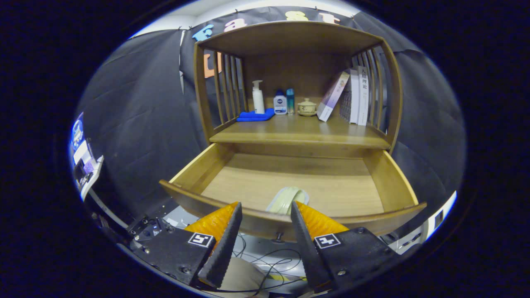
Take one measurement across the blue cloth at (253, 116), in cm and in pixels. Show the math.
Real size ≈ 16.5 cm
Opposite edges: (236, 119), (274, 113)
Size in pixels = sqrt((274 - 236)^2 + (119 - 113)^2) = 38 px
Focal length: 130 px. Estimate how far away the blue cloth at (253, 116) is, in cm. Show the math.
Distance from the camera = focal length * real size / size in pixels = 130 * 16.5 / 38 = 56.4 cm
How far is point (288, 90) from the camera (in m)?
0.520
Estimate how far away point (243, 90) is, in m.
0.573
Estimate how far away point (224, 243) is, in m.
0.066
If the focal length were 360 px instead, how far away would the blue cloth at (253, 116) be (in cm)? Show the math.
Distance from the camera = focal length * real size / size in pixels = 360 * 16.5 / 38 = 156.3 cm
